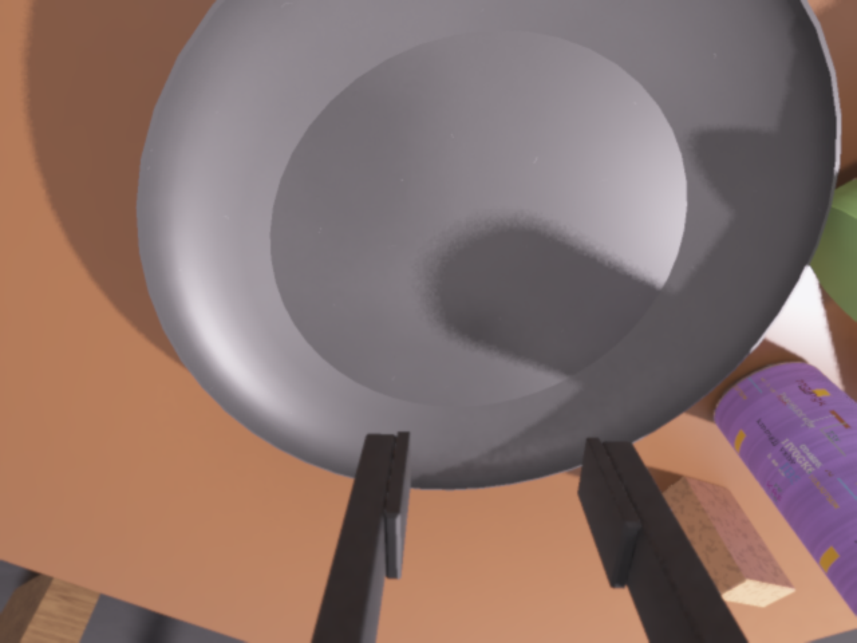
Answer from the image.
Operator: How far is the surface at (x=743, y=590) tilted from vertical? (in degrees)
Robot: approximately 89°
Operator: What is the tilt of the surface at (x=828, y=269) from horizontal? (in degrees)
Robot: approximately 90°
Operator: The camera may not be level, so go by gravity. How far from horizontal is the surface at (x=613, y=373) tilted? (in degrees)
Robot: approximately 24°
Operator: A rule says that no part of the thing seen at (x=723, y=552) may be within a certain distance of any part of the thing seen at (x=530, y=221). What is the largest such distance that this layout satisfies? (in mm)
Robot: approximately 96 mm
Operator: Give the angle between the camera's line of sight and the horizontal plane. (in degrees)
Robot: approximately 52°
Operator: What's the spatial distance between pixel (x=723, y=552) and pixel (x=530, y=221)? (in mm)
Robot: approximately 213 mm
